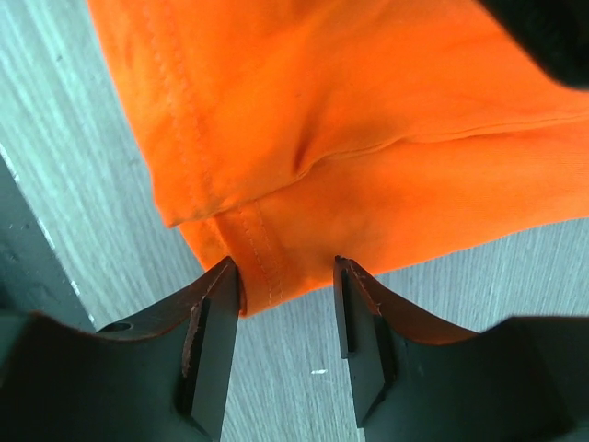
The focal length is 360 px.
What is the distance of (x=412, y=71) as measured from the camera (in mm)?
117

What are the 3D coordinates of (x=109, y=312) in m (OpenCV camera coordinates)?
(-0.081, 0.040, 0.156)

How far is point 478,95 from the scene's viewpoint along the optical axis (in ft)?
0.401

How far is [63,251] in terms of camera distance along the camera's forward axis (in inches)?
5.46

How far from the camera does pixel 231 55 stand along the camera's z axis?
0.351 ft

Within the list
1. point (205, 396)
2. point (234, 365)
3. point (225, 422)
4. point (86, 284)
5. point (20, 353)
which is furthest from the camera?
point (225, 422)

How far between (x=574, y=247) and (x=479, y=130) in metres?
0.113

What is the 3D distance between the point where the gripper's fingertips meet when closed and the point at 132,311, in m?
0.073

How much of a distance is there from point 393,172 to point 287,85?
0.168 ft

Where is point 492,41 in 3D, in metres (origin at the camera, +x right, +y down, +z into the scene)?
(0.064, -0.058, 0.116)

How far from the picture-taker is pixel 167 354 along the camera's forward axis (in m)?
0.064

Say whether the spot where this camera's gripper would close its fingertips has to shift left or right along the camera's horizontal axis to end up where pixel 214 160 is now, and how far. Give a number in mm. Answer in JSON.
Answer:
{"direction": "left", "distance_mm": 23}

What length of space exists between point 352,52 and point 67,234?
0.122 m

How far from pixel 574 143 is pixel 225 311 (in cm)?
14.7

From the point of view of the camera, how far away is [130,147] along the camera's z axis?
12.5cm

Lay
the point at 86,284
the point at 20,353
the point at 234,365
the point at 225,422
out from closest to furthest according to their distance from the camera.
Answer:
1. the point at 20,353
2. the point at 86,284
3. the point at 234,365
4. the point at 225,422

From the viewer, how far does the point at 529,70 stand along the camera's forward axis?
119 millimetres

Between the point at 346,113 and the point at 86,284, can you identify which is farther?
the point at 86,284

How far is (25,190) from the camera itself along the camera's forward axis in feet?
0.412

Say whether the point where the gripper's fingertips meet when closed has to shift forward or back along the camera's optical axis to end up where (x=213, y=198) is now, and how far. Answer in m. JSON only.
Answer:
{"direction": "back", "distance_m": 0.033}

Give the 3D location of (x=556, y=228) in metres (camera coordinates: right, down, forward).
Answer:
(0.132, 0.004, 0.181)

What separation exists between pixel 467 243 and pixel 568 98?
6.4 cm

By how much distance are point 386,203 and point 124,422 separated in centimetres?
11.0

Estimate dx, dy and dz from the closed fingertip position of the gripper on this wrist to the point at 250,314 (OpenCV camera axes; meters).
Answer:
(-0.016, 0.020, -0.003)

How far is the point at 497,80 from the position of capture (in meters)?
0.121

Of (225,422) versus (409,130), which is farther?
(225,422)

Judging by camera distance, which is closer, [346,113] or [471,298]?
[346,113]
